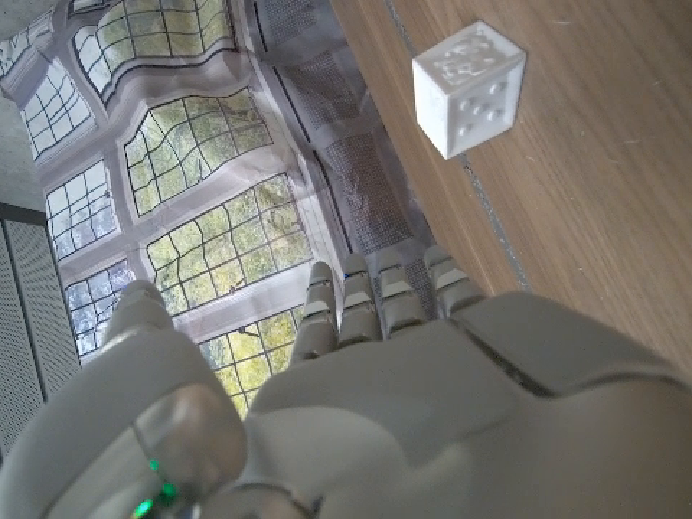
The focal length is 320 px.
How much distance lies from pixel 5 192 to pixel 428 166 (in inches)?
68.52

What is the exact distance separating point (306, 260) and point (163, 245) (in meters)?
0.318

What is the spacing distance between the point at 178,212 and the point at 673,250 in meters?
0.680

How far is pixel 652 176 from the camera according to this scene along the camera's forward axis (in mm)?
180

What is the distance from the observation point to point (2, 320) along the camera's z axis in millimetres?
1080

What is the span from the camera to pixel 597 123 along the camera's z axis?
0.649 feet

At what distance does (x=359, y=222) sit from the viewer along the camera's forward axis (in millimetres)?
593

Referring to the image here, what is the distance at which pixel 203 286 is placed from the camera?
60.7cm

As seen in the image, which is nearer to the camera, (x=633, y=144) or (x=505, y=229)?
(x=633, y=144)

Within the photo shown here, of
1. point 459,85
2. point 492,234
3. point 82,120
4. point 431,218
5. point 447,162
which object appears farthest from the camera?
point 82,120

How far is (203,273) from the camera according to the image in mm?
607

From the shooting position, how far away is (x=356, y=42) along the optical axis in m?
0.610

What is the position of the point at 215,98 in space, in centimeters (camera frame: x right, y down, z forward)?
(-27.5, -30.8, 64.5)

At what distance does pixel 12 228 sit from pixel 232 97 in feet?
4.536

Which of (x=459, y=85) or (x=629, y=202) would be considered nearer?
(x=629, y=202)

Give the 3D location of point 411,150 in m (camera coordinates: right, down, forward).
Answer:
(0.103, -0.163, 0.550)

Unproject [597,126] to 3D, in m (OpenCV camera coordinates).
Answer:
(0.135, -0.067, 0.199)

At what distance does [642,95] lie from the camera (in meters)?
0.169

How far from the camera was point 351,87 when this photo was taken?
67.0 centimetres

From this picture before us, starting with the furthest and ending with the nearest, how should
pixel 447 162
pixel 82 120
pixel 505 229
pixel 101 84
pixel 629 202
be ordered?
pixel 82 120 > pixel 101 84 > pixel 447 162 > pixel 505 229 > pixel 629 202

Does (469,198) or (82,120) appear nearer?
(469,198)

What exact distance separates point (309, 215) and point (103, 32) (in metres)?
0.585

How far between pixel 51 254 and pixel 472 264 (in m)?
1.816
